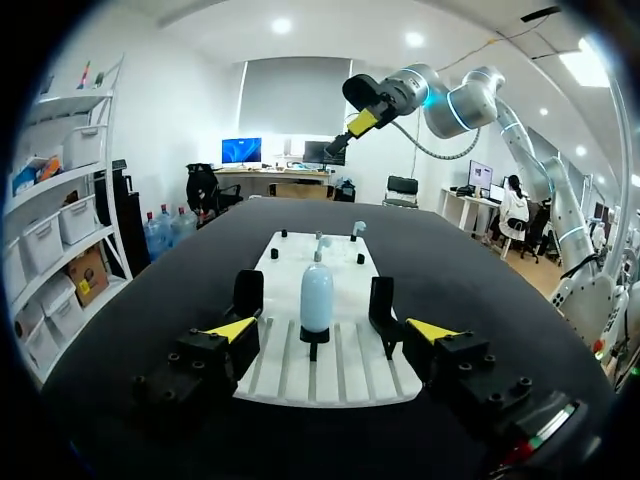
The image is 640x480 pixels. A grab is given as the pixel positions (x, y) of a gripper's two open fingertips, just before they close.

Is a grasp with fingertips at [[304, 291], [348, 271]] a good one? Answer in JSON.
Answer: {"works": false, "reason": "finger_hits_object"}

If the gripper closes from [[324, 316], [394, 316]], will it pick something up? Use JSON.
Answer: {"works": false, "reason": "finger_hits_object"}

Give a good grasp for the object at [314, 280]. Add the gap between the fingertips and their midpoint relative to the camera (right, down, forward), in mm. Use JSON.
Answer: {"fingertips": [[271, 324], [354, 297]], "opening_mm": 70, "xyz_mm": [-10, 48, 148]}

